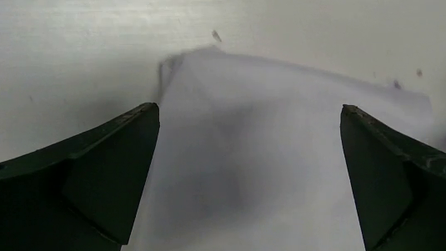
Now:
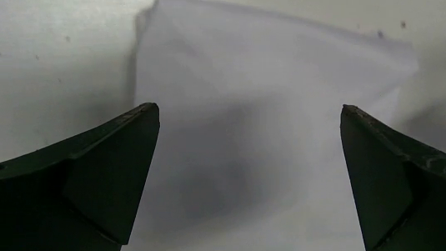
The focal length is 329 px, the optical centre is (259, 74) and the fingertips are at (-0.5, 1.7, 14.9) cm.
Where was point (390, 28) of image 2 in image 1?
[406, 77]
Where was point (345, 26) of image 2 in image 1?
[362, 75]
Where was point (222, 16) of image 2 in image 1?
[243, 66]
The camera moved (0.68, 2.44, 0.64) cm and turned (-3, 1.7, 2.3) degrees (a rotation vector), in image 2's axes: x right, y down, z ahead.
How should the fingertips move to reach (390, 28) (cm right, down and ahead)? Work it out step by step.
Same point in image 1: (406, 77)
Lens distortion: small
With the camera's turn undone = (406, 77) rotated by (3, -1.7, -2.3) degrees = (394, 54)
Shift in y = 54 - 28 = 26 px
Pixels from centre = 54 - 74 = -20 px
Depth = (focal length × move down - pixels from centre × move ahead) / shift = (329 × 2.44 - (-20) × 0.64) / 26 = (802.76 - (-12.8)) / 26 = 815.56 / 26 = 31.4 cm
Right of the camera = (x - centre x) × depth / focal length = (390 - 259) × 31.4 / 329 = 12.5 cm
Down from the camera = (y - centre y) × depth / focal length = (28 - 74) × 31.4 / 329 = -4.4 cm
Offset = (right, down, depth) - fingertips = (12.5, -4.4, 31.4) - (-0.5, 1.7, 14.9) = (13.0, -6.1, 16.5) cm
Between the fingers? no
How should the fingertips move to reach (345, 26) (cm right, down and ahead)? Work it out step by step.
Same point in image 1: (362, 75)
Lens distortion: small
With the camera's turn undone = (362, 75) rotated by (3, -1.7, -2.3) degrees = (351, 54)
Shift in y = 54 - 26 = 28 px
Pixels from centre = 54 - 74 = -20 px
Depth = (focal length × move down - pixels from centre × move ahead) / shift = (329 × 2.44 - (-20) × 0.64) / 28 = (802.76 - (-12.8)) / 28 = 815.56 / 28 = 29.1 cm
Right of the camera = (x - centre x) × depth / focal length = (345 - 259) × 29.1 / 329 = 7.6 cm
Down from the camera = (y - centre y) × depth / focal length = (26 - 74) × 29.1 / 329 = -4.2 cm
Offset = (right, down, depth) - fingertips = (7.6, -4.2, 29.1) - (-0.5, 1.7, 14.9) = (8.1, -5.9, 14.2) cm
Between the fingers? no
